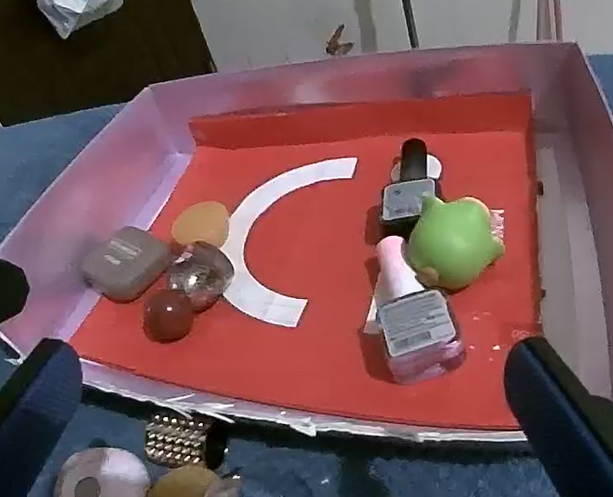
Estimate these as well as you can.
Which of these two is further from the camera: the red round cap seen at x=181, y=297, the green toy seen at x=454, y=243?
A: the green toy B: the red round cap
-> B
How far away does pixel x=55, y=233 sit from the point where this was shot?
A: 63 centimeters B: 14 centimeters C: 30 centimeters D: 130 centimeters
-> C
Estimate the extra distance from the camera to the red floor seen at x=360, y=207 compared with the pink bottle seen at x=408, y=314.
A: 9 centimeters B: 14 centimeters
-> A
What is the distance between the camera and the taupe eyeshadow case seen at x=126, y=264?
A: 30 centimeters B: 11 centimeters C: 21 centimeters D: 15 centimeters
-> A
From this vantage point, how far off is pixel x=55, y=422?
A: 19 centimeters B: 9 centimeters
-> B
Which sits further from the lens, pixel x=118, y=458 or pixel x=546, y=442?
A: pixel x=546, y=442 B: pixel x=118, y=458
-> B
